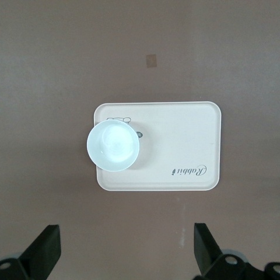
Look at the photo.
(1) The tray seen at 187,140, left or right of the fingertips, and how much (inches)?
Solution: right 4.8
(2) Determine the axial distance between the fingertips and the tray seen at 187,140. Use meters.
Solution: 0.393
